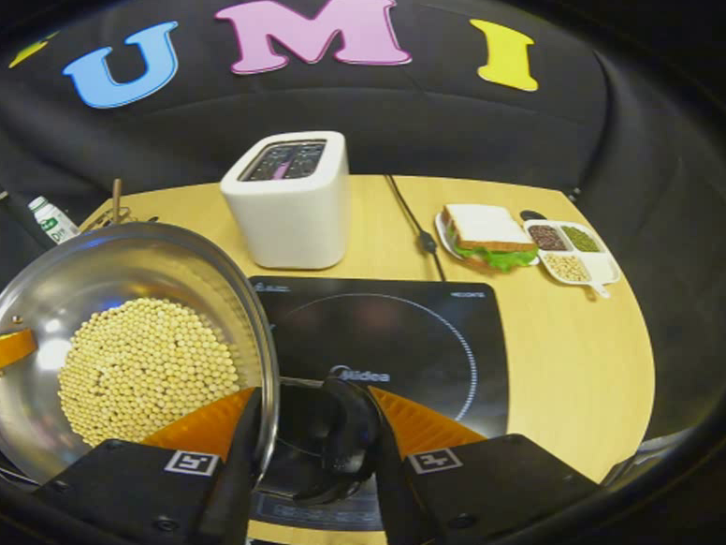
Has the white toaster at (x=289, y=198) got more than 5 inches of space between it and the camera? Reply YES or NO. YES.
Has the pot at (x=102, y=269) got more than 3 inches of space between it and the camera? Reply YES or NO. YES.
Has the black induction cooktop at (x=420, y=330) got more than 6 inches of space between it and the camera? Reply YES or NO. YES.
